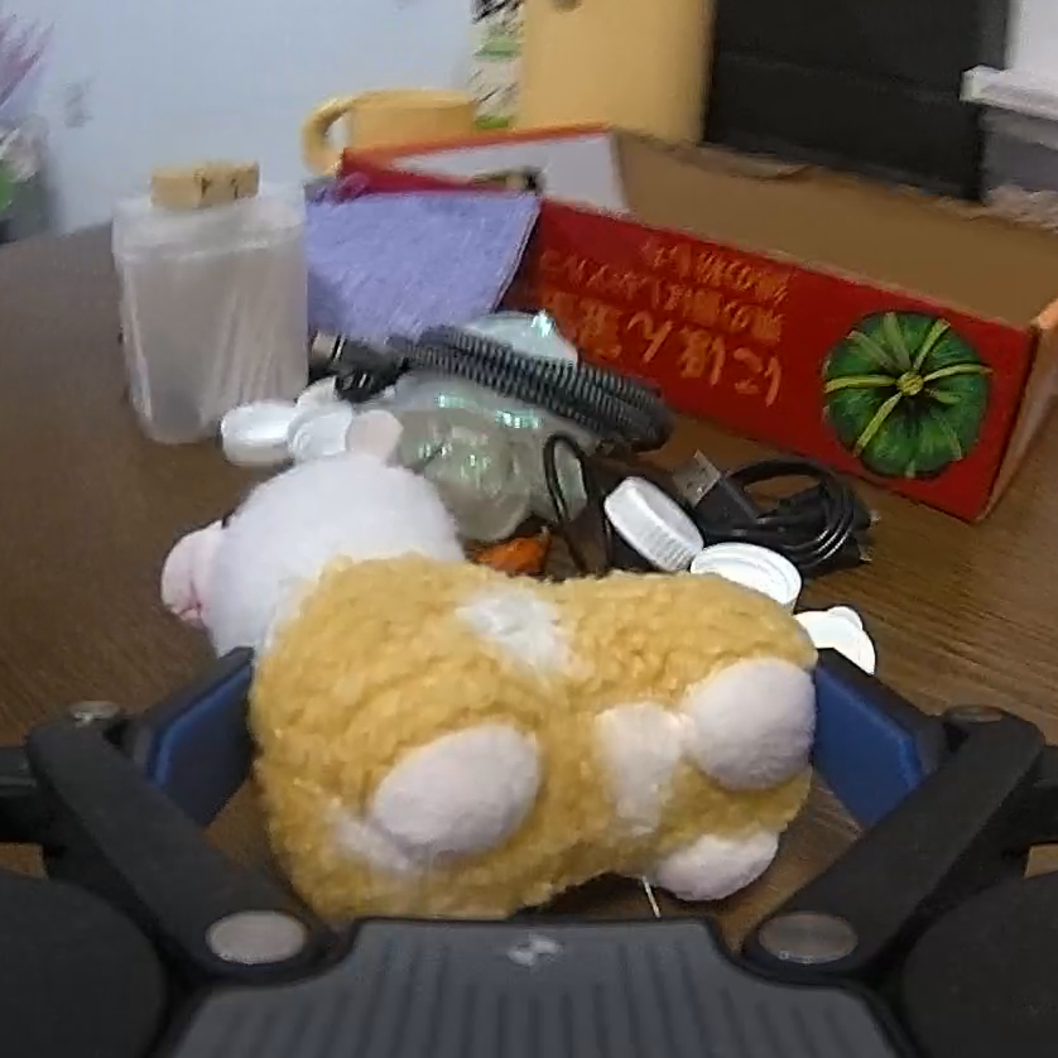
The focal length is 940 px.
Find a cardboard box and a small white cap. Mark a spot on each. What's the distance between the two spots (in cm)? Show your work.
Cardboard box: at (889, 335), depth ≈ 29.0 cm
Small white cap: at (644, 511), depth ≈ 24.6 cm
Offset in the image plane ≈ 10.2 cm
Depth offset = 29.0 - 24.6 = 4.4 cm
Straight-line distance = √(offset in the image plane² + depth offset²) = √(10.2² + 4.4²) = 11.1 cm
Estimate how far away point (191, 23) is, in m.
1.293
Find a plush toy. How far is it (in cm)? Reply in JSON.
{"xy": [469, 740], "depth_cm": 10.1}
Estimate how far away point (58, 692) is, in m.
0.196
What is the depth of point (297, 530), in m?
0.138
